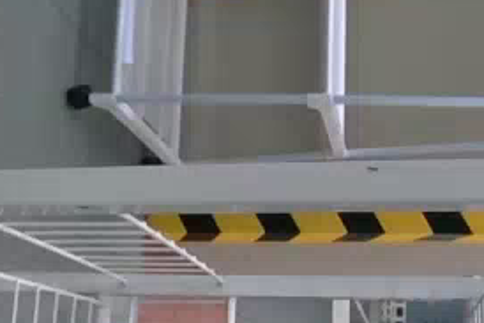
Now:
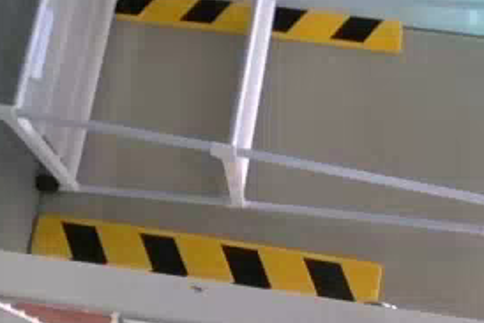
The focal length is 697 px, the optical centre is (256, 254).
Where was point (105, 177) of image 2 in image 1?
[205, 152]
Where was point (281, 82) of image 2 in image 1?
[364, 24]
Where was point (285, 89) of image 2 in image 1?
[368, 31]
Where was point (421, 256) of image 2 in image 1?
out of view
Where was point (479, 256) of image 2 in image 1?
out of view
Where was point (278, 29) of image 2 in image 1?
out of view
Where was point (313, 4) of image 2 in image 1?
out of view
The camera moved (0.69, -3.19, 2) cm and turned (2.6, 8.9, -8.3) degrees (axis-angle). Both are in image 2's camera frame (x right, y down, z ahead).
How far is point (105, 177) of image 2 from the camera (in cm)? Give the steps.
Same point in image 1: (205, 152)
Lens distortion: small
Without the rotation = (205, 152) rotated by (-2.6, -8.9, 8.3) degrees = (108, 168)
Parallax in y = 168 - 177 = -9 px, too small to triangulate
Depth ~ 169.5 cm
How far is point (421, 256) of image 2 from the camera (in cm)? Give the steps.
Same point in image 1: out of view, so can't triangulate
Depth ~ 158.6 cm
